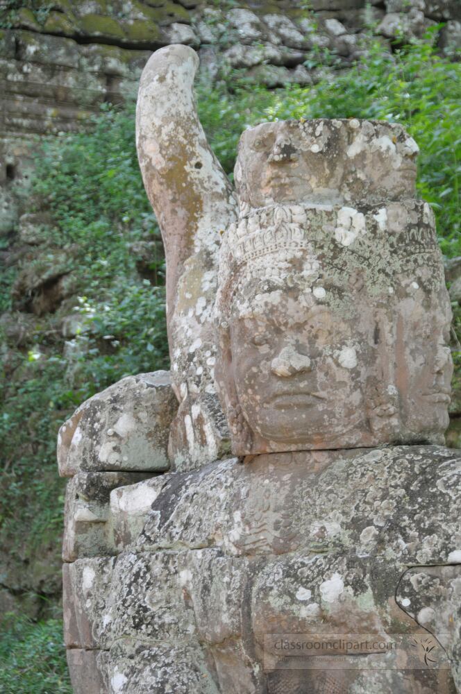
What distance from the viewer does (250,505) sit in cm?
324

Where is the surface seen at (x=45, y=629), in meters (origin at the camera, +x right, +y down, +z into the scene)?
(-1.15, 1.75, 6.49)

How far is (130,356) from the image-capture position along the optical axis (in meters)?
7.02

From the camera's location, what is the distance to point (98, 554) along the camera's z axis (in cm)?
430

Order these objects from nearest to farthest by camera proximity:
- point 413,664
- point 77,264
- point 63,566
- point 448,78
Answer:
point 413,664 < point 63,566 < point 448,78 < point 77,264

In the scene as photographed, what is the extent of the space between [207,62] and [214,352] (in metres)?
7.01

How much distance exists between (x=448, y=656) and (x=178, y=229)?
7.40 ft

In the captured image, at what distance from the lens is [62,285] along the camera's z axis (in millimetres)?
8789

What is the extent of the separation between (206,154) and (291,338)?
154 centimetres

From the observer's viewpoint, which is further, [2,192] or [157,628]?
[2,192]

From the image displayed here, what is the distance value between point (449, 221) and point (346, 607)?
325cm

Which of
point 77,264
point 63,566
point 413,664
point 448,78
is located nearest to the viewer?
point 413,664

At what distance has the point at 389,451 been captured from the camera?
122 inches

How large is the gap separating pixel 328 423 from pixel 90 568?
1.48 meters

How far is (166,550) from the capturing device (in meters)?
3.62

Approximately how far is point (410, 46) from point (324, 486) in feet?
21.6

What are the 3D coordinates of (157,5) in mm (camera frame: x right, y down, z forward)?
(-756, -3520, 10812)

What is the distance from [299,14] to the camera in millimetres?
11000

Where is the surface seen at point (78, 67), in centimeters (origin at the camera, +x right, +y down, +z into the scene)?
(-152, -280, 1049)

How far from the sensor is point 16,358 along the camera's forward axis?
28.2ft

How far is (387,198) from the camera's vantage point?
10.8ft

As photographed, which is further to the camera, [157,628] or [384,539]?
[157,628]
